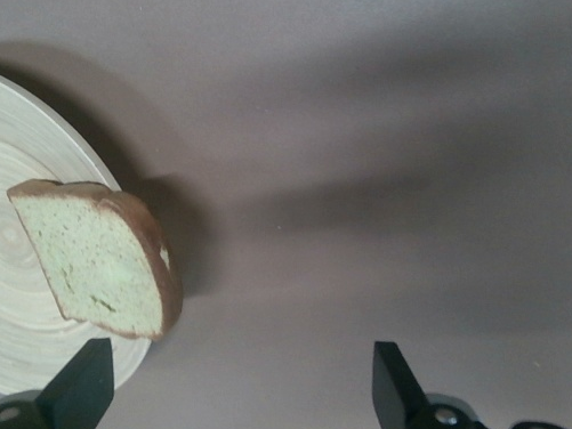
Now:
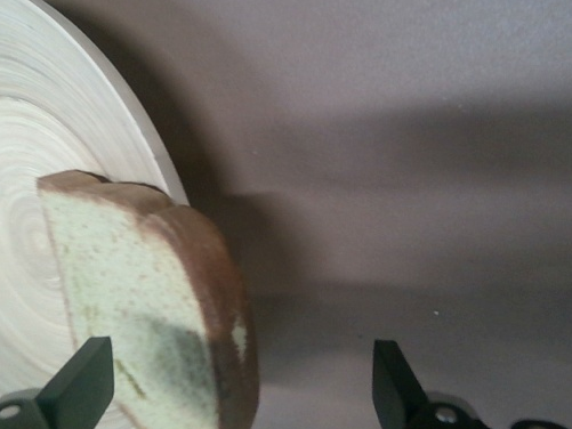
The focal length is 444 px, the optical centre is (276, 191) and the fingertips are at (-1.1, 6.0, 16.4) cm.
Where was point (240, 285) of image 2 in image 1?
[160, 229]
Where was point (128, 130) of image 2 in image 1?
[71, 148]
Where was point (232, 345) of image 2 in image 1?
[161, 260]
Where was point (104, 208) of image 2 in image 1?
[69, 200]
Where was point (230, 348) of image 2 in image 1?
[160, 262]
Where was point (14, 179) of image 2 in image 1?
out of view
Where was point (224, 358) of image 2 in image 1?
[158, 268]
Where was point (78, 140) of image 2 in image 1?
[31, 159]
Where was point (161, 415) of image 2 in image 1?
[128, 316]
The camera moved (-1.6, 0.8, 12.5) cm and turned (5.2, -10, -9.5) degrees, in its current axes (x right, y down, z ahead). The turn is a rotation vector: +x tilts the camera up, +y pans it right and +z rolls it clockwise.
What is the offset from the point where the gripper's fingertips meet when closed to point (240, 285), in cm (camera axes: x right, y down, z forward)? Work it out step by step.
In image 1: (160, 229)
Lens distortion: small
Corrected for the turn = (160, 229) rotated by (-5.2, 10, 9.5) degrees = (231, 255)
Parallax in y = 255 − 285 = -30 px
Pixels from centre = 255 − 191 = 64 px
Depth = (focal length × move down − pixels from centre × move ahead) / parallax = (444 × 0.8 − 64 × 12.5) / (-30) = (355.2 − 800) / (-30) = -444.8 / (-30) = 14.8 cm
Right of the camera = (x − centre x) × depth / focal length = (240 − 276) × 14.8 / 444 = -1.2 cm
Down from the camera = (y − centre y) × depth / focal length = (285 − 191) × 14.8 / 444 = 3.1 cm
Offset = (right, down, depth) − fingertips = (-1.2, 3.1, 14.8) − (-1.1, 6.0, 16.4) = (-0.1, -2.9, -1.6) cm
Between the fingers? no
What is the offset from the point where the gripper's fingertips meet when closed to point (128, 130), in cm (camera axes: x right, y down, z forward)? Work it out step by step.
In image 1: (71, 148)
Lens distortion: small
Corrected for the turn = (71, 148) rotated by (-5.2, 10, 9.5) degrees = (165, 165)
Parallax in x = 165 − 128 = 37 px
Pixels from centre = 165 − 276 = -111 px
Depth = (focal length × move right − pixels from centre × move ahead) / parallax = (444 × (-1.6) − (-111) × 12.5) / 37 = (-710.4 − (-1387.5)) / 37 = 677.1 / 37 = 18.3 cm
Right of the camera = (x − centre x) × depth / focal length = (128 − 276) × 18.3 / 444 = -6.1 cm
Down from the camera = (y − centre y) × depth / focal length = (130 − 191) × 18.3 / 444 = -2.5 cm
Offset = (right, down, depth) − fingertips = (-6.1, -2.5, 18.3) − (-1.1, 6.0, 16.4) = (-5.0, -8.5, 1.9) cm
Between the fingers? no
